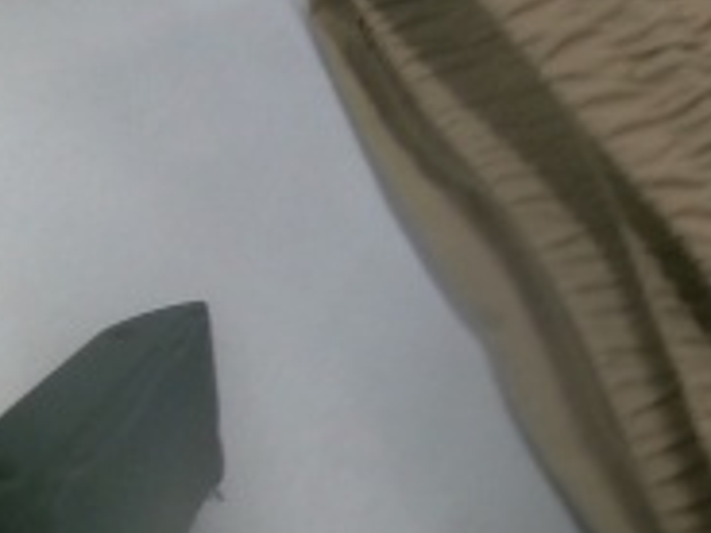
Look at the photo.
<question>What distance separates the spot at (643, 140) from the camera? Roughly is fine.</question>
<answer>Depth: 13 centimeters.</answer>
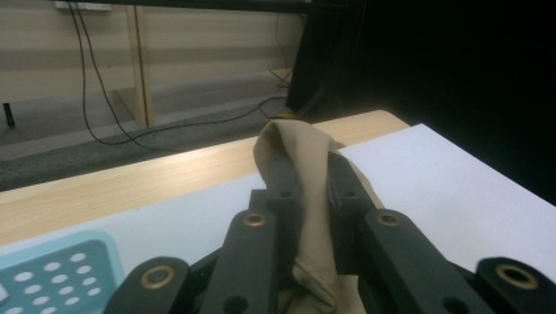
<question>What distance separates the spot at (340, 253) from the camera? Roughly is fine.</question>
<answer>Depth: 8 centimeters.</answer>
